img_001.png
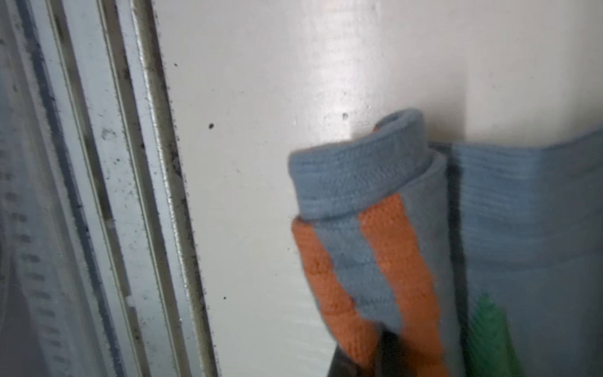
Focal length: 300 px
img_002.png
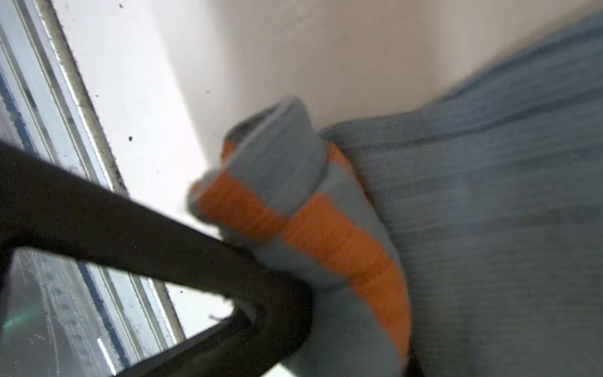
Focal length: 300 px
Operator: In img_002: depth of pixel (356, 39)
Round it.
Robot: 8 centimetres
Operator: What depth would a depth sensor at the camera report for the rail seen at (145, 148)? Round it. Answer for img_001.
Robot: 15 centimetres
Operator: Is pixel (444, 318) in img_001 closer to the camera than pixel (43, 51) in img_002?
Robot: yep
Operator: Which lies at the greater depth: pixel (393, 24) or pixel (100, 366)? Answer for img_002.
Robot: pixel (100, 366)
